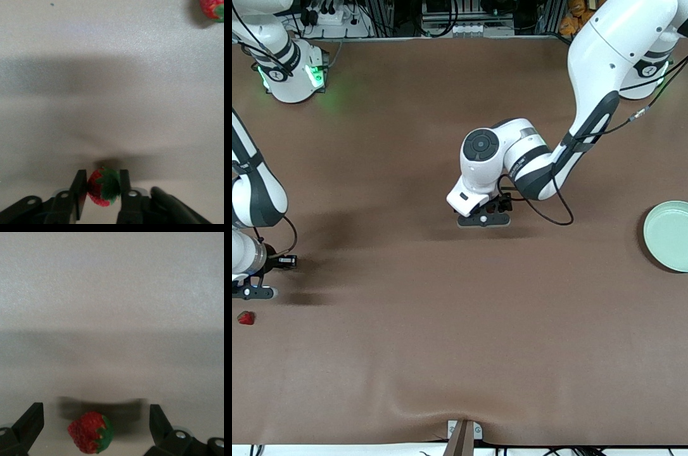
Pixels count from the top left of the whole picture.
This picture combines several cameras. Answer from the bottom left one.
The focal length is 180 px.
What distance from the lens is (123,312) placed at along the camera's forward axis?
14.6 cm

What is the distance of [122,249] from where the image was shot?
14.0 centimetres

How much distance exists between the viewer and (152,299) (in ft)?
0.474

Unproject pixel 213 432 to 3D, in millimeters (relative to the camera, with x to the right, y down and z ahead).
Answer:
(89, 78, 158)

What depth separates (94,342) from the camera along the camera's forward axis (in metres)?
0.150

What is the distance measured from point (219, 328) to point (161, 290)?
0.056 m

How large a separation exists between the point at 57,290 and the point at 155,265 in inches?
3.16

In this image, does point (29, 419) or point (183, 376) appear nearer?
point (29, 419)

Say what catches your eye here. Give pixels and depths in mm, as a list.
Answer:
- strawberry [90, 431]: 138 mm

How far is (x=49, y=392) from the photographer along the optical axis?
0.516ft

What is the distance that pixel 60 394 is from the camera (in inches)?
6.20

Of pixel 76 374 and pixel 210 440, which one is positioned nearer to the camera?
pixel 210 440

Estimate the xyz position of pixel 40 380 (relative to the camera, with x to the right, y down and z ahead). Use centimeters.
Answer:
(-6.2, 3.2, 15.6)

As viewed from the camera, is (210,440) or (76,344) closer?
(210,440)

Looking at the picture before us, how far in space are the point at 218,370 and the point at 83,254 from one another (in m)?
0.145

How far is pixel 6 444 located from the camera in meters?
0.091

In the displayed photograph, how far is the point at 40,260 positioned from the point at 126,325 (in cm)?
8.6

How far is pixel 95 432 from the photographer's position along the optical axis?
0.138 meters
